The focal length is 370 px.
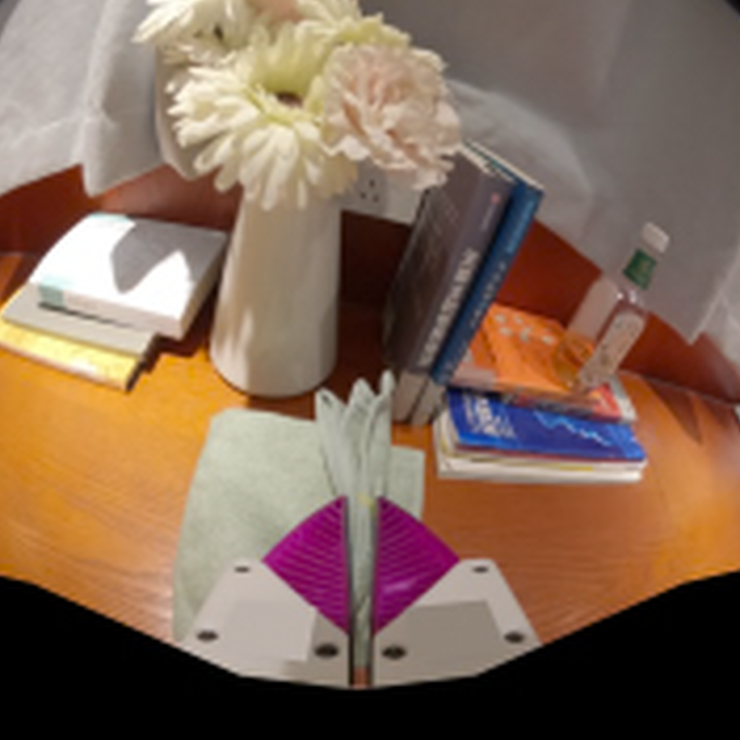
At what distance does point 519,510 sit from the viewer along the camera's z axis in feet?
1.010

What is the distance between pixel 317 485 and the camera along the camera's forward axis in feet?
0.881

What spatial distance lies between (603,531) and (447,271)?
1.033ft

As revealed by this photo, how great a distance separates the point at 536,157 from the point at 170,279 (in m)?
0.405

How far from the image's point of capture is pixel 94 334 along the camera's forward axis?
0.969 feet

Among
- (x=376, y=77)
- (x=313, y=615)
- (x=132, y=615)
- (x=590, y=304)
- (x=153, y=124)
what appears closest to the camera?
(x=313, y=615)

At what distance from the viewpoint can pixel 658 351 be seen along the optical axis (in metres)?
0.513

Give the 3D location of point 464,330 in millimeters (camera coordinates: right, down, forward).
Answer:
(73, -31, 278)

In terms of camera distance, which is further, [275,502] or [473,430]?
[473,430]

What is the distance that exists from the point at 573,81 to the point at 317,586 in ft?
1.589

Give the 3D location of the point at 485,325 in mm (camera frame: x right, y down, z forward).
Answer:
(137, -51, 419)

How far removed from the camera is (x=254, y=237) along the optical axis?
0.257 meters

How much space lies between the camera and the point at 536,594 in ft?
0.808

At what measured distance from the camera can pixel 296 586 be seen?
0.292ft

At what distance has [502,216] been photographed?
220mm

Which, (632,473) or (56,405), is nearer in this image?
(56,405)

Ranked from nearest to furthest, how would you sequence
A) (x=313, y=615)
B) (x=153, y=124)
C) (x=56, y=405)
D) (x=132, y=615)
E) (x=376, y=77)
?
(x=313, y=615) < (x=376, y=77) < (x=132, y=615) < (x=153, y=124) < (x=56, y=405)

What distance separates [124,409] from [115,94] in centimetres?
27.7

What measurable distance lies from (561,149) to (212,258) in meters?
0.412

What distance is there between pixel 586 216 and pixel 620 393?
9.42 inches

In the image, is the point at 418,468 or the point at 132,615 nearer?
the point at 132,615

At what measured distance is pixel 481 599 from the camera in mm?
81

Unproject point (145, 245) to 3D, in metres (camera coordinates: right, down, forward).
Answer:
(-0.254, -0.139, 0.342)
